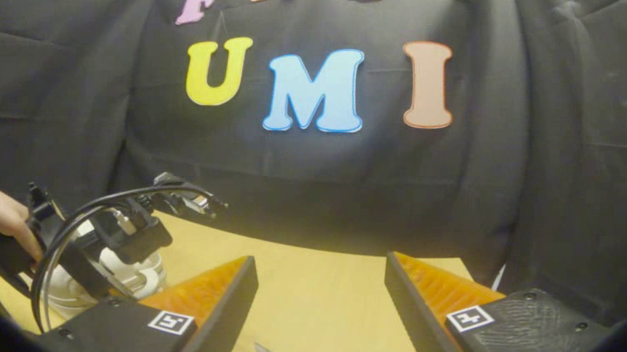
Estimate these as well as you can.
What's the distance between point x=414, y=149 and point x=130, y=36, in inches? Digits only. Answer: 57.0
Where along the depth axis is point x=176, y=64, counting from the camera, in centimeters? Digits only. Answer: 92.1
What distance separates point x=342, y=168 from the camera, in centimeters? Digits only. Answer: 76.6
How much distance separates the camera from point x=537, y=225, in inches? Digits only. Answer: 20.4
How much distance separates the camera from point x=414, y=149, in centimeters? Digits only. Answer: 69.8
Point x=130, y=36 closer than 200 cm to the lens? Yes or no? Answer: yes
